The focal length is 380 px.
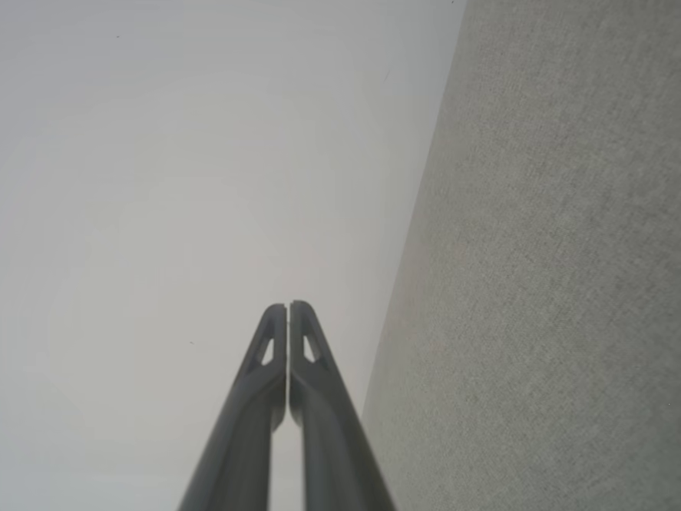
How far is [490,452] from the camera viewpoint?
247 millimetres

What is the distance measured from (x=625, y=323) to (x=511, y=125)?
0.128 metres

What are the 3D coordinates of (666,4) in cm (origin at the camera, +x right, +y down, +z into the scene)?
(11.7, -9.0, 14.7)

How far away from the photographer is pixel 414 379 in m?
0.376

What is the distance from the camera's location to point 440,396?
0.315m

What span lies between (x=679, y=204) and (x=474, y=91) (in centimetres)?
17.9

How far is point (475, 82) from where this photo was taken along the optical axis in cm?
28.9

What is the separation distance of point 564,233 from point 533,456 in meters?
0.114

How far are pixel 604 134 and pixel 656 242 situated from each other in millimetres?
51

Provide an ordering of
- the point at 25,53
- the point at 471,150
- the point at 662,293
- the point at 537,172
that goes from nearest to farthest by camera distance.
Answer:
the point at 662,293 < the point at 537,172 < the point at 471,150 < the point at 25,53

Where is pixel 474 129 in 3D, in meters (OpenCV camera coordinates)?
(0.094, -0.090, 0.287)

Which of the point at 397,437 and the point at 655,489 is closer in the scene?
the point at 655,489

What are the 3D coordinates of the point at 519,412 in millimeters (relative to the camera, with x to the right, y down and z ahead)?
(95, 85, 222)

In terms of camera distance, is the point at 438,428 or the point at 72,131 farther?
the point at 72,131

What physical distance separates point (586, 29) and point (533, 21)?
48mm

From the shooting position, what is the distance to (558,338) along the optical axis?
0.196 m

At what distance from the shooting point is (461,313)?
11.27 inches

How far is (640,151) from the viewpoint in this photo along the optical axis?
0.157 metres

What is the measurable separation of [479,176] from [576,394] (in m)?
0.144

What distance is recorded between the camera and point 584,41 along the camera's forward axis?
0.184 meters

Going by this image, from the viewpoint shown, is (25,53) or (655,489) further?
(25,53)

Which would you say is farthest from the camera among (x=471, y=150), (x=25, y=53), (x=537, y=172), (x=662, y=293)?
(x=25, y=53)

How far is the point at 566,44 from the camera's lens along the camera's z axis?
197 mm
